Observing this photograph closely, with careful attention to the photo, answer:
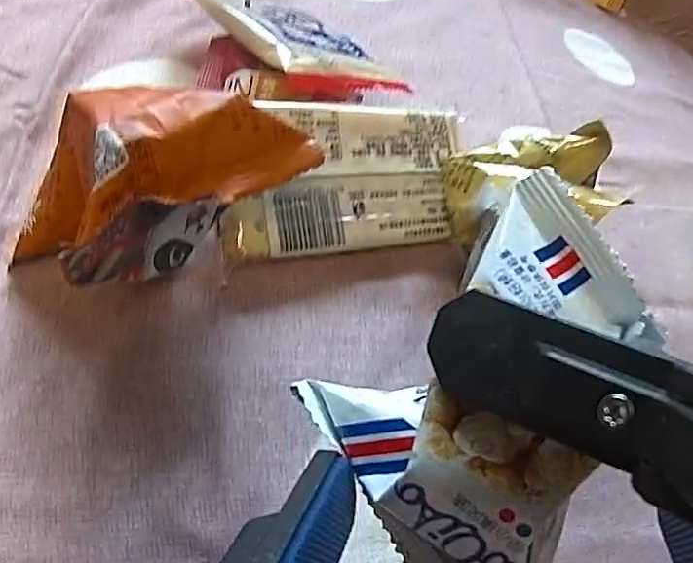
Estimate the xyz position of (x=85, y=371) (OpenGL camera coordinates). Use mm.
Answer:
(-77, -24, -160)

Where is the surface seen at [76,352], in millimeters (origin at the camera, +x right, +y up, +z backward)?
(-80, -19, -162)

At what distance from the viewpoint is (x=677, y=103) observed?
0.418m

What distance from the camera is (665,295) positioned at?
0.861 ft

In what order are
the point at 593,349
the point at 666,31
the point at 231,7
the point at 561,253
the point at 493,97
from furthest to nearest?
the point at 666,31, the point at 493,97, the point at 231,7, the point at 561,253, the point at 593,349

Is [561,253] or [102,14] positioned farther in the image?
[102,14]

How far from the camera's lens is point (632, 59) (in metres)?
0.434

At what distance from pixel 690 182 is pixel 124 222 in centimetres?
35.0

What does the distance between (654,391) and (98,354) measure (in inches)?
5.83

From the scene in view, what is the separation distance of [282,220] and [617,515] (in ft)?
0.491

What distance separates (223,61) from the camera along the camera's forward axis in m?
0.233

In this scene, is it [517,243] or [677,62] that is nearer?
[517,243]

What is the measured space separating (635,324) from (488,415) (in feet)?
0.117

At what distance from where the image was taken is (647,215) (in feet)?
0.986

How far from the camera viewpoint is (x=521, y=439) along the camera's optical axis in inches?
3.58

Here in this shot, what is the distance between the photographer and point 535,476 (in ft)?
0.297

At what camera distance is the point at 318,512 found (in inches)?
3.67
